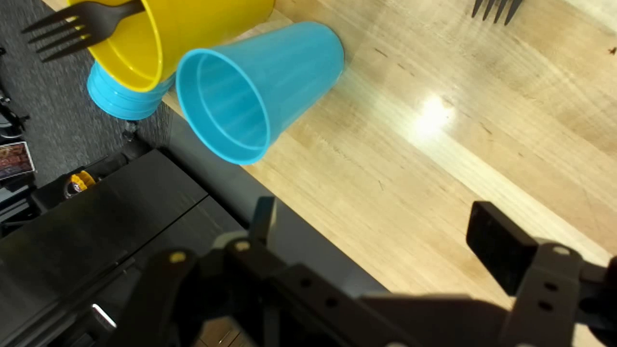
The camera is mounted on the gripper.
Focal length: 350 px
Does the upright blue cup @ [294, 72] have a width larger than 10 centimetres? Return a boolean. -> false
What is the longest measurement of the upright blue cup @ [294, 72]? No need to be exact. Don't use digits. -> twelve centimetres
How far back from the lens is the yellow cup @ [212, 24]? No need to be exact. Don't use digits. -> twenty-four centimetres
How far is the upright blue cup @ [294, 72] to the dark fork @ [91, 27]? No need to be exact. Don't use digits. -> fourteen centimetres
